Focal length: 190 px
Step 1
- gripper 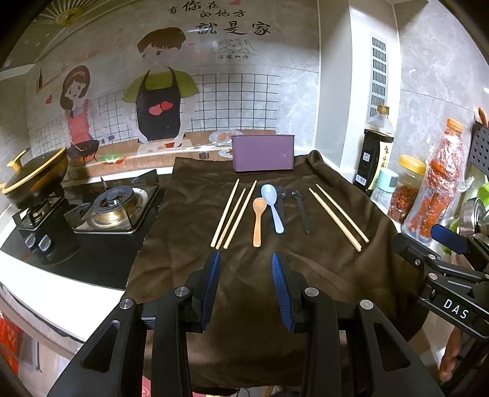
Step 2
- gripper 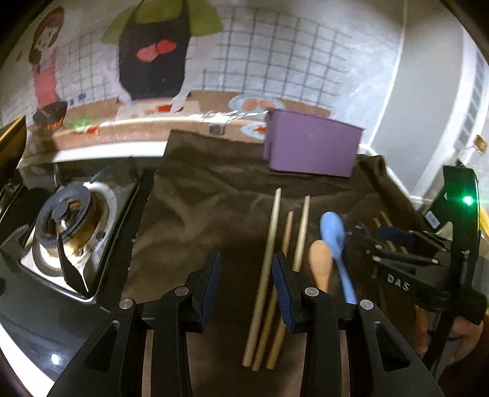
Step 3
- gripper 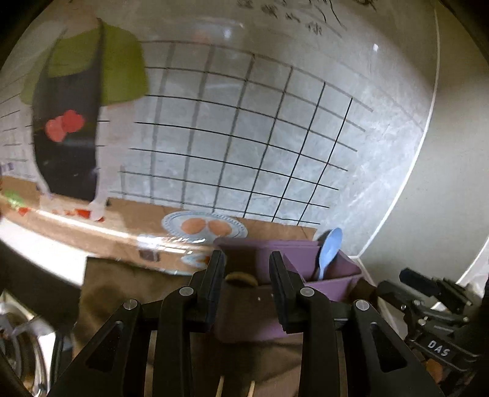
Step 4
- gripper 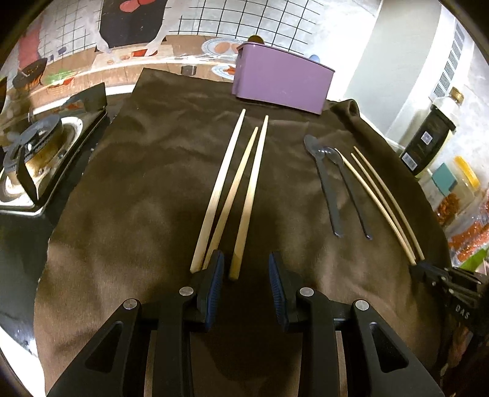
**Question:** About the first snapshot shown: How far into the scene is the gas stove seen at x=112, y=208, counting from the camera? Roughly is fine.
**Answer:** I'd say 35 centimeters.

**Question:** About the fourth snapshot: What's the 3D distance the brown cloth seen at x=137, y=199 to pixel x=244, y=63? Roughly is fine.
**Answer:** approx 27 centimeters

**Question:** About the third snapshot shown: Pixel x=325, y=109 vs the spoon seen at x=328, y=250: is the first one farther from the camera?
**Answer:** no

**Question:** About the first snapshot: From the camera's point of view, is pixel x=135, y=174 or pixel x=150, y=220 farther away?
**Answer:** Pixel x=135, y=174 lies farther out.

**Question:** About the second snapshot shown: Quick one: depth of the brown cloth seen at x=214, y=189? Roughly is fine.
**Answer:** About 26 centimeters from the camera.

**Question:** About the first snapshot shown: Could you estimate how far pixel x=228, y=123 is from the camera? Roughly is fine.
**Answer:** Roughly 58 centimeters.

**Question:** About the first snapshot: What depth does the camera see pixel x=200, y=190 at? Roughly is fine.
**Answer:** Somewhere near 45 centimeters.

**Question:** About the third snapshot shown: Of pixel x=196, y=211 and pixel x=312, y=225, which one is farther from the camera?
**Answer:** Pixel x=312, y=225 lies farther out.

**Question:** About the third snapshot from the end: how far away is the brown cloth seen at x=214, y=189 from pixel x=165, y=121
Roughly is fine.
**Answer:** The distance is about 22 centimeters.

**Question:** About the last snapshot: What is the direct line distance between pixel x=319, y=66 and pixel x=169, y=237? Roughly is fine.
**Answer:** Roughly 37 centimeters.

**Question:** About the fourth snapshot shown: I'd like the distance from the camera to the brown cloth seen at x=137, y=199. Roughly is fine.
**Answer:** About 14 centimeters from the camera.

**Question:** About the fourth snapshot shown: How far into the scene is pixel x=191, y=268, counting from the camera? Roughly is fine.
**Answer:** Roughly 12 centimeters from the viewpoint.

